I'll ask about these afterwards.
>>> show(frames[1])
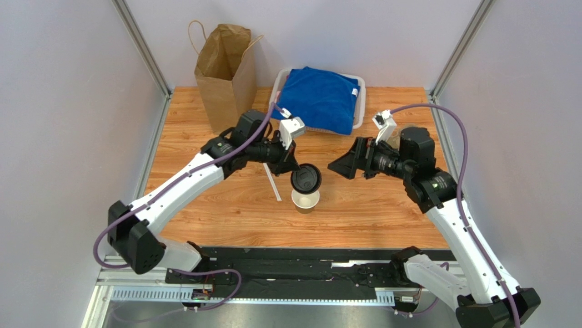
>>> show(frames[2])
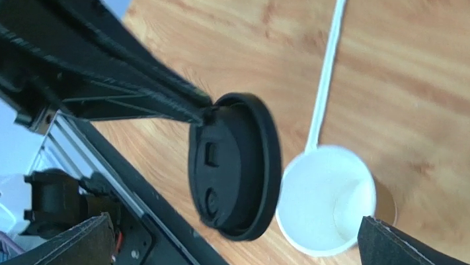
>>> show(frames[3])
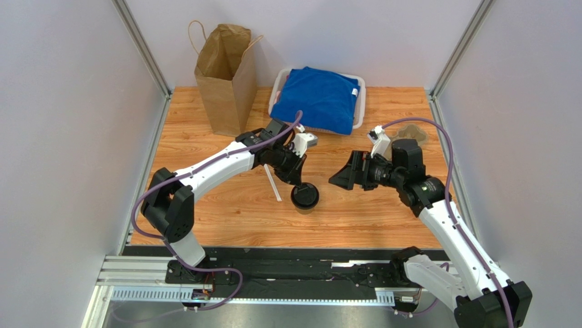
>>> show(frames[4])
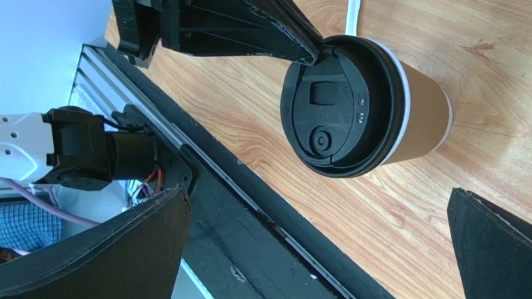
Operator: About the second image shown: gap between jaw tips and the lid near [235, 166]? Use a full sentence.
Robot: The lid near [235, 166] lies roughly 91 millimeters from the fingertips.
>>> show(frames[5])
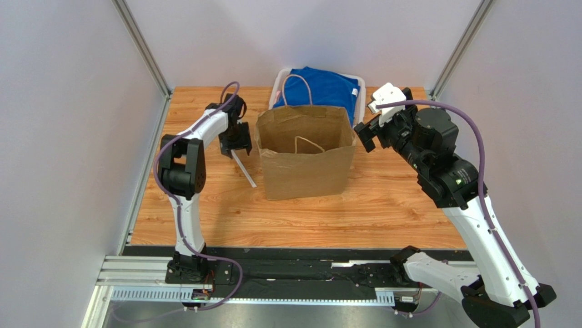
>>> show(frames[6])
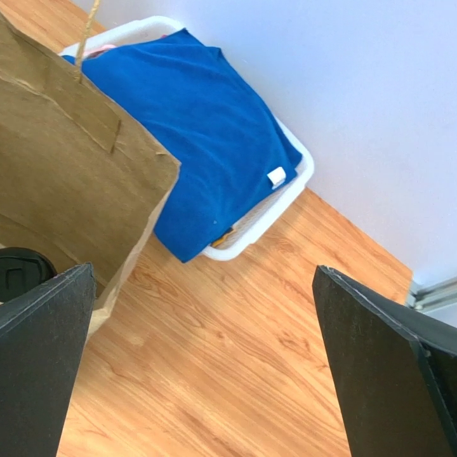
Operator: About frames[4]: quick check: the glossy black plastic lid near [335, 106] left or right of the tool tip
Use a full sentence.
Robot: To bring the tool in line with the glossy black plastic lid near [335, 106], nudge it right.
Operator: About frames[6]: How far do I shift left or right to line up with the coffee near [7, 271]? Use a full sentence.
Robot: The lateral shift required before the jaws line up with the coffee near [7, 271] is 218 millimeters to the left.
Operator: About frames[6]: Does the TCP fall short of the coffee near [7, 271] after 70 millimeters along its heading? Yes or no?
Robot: Yes
